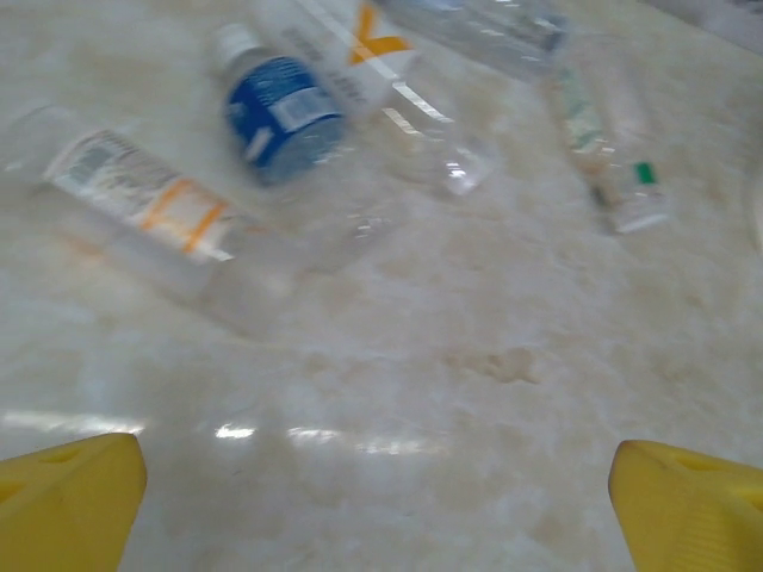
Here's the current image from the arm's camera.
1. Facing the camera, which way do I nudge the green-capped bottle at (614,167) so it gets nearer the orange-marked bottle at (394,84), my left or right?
right
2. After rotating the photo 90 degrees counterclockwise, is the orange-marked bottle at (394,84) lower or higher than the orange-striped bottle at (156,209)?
higher
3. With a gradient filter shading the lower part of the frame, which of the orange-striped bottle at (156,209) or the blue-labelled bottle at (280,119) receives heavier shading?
the orange-striped bottle
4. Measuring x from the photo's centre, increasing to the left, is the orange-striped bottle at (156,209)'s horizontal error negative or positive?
positive
